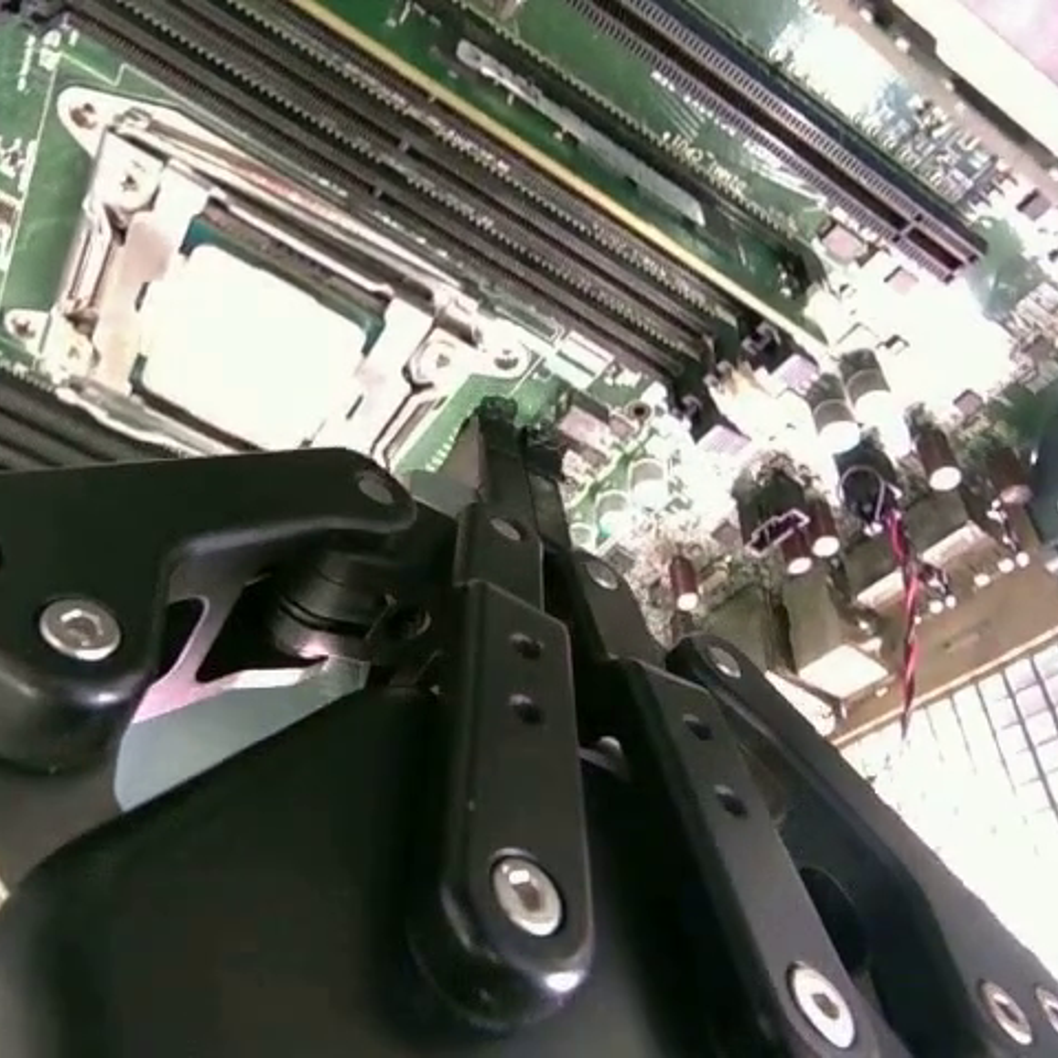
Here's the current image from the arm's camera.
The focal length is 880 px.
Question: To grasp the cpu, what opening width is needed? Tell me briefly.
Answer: In reality, the cpu is 47 mm wide.

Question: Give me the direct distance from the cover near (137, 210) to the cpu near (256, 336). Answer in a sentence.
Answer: The 3D distance between the cover and the cpu comes to 33 mm.

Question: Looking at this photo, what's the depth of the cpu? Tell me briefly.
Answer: The scene depth at the cpu is 182 mm.

